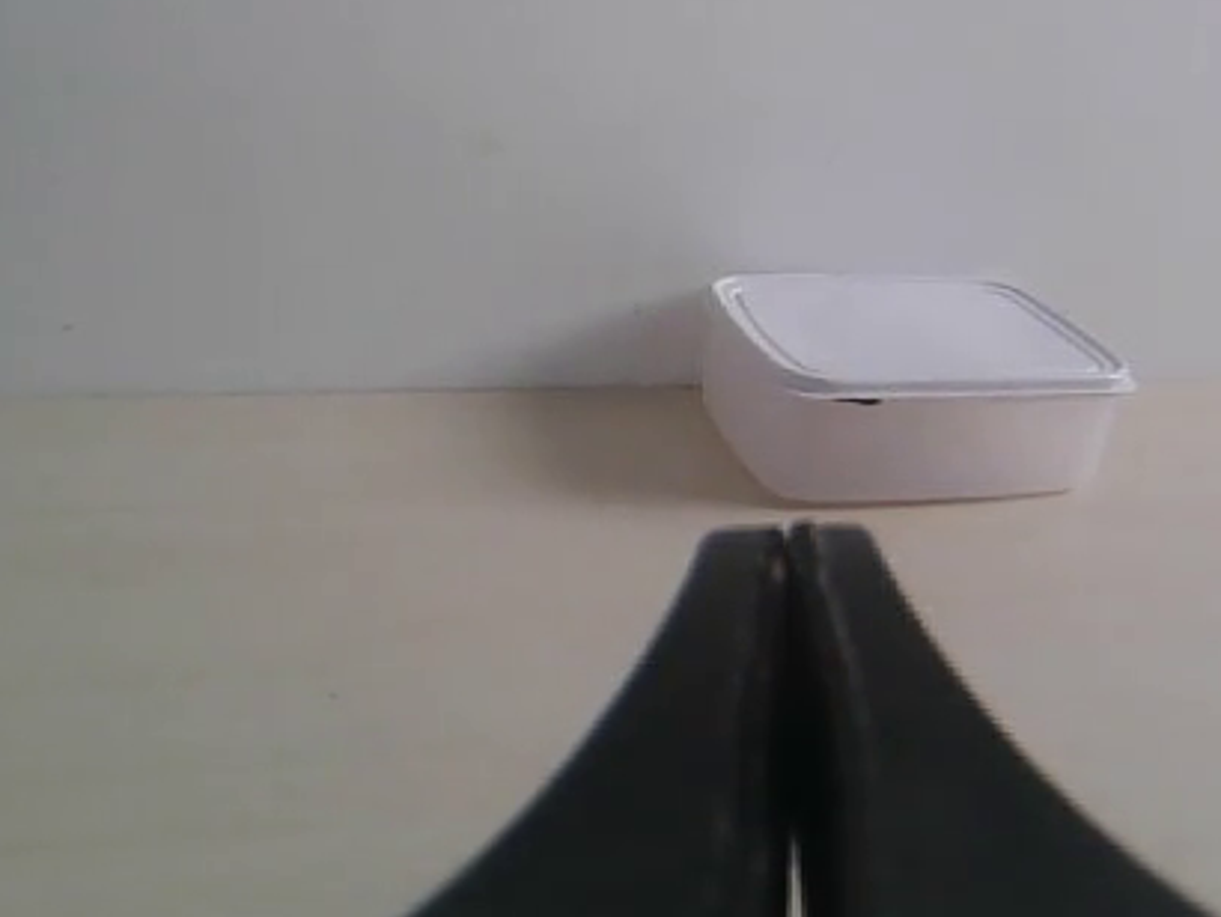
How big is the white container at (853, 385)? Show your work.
True span: about 19.8 cm
Edge pixels: (704, 388), (1130, 388)
Apparent span = 1130 - 704 = 426 px
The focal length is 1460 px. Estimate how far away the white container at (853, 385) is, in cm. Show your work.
Distance = focal length * true span / apparent span = 1460 * 19.8 / 426 = 67.9 cm
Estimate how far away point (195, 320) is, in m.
0.649
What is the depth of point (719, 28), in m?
0.673
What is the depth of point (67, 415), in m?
0.630
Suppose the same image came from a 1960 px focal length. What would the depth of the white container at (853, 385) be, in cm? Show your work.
Distance = focal length * true span / apparent span = 1960 * 19.8 / 426 = 91.1 cm
